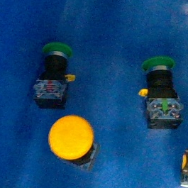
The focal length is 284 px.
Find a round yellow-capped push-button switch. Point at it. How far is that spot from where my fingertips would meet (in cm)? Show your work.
Where the fingertips would meet: at (100, 136), depth: about 10.2 cm
Round yellow-capped push-button switch: at (70, 138), depth: about 24.1 cm
Forward = object depth - fingertip depth = 24.1 - 10.2 = 13.9 cm
Right of the fingertips: about -1.4 cm
Down from the fingertips: about 3.1 cm
Straight-line distance = sqrt(forward^2 + right^2 + down^2) = sqrt(13.9^2 + (-1.4)^2 + 3.1^2) = 14.3 cm
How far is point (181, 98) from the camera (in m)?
0.324
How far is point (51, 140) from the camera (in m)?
0.243
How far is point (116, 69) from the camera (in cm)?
35.8
